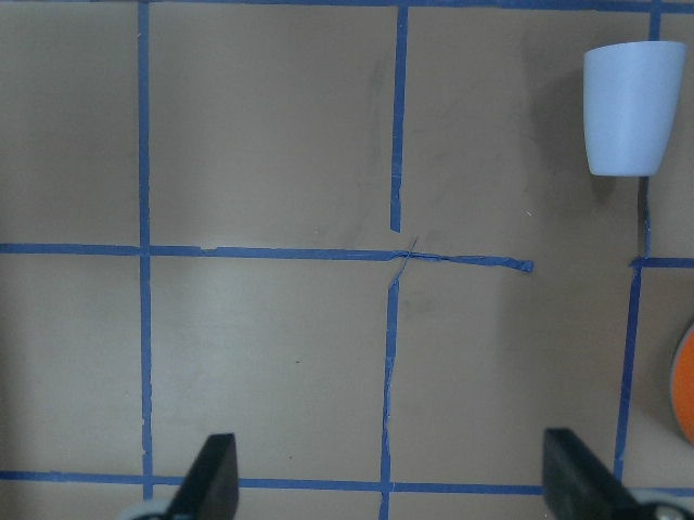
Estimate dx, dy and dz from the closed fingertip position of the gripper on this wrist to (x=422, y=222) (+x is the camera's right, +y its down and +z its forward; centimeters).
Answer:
(5.9, -9.6, 32.6)

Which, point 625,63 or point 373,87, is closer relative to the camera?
point 625,63

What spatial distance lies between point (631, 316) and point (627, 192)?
4.83 inches

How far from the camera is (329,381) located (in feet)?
1.656

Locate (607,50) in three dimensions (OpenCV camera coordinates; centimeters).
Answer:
(21.5, -17.6, 41.6)

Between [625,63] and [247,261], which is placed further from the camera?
[247,261]

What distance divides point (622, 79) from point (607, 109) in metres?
0.025

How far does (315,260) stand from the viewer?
491 millimetres

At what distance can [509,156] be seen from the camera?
1.574ft

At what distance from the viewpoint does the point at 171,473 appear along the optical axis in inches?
20.35

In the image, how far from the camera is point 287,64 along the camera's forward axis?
47.0cm

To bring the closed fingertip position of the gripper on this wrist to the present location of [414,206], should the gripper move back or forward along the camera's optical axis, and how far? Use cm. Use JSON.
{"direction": "forward", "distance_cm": 32.4}

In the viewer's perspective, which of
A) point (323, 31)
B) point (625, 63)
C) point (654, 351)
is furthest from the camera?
point (654, 351)

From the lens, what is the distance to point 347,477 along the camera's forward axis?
51.6 cm

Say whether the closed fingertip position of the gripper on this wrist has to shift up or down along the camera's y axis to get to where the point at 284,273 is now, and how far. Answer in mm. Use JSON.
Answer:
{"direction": "up", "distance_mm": 46}

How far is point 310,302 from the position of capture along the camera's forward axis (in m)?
0.496

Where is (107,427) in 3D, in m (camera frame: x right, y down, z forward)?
(-0.245, 0.169, 0.512)

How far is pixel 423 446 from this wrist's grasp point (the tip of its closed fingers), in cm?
38.1

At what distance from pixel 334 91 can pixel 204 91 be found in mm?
122

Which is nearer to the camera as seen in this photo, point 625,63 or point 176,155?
point 625,63

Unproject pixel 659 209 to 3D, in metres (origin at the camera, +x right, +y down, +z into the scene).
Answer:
(0.301, -0.051, 0.486)

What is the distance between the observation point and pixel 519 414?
508mm

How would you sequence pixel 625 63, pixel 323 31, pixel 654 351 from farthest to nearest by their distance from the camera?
pixel 654 351
pixel 323 31
pixel 625 63

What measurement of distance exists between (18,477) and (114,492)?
0.330ft

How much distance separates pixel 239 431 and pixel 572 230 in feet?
1.267

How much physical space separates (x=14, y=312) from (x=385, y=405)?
1.250 feet

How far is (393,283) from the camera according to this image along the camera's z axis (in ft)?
1.619
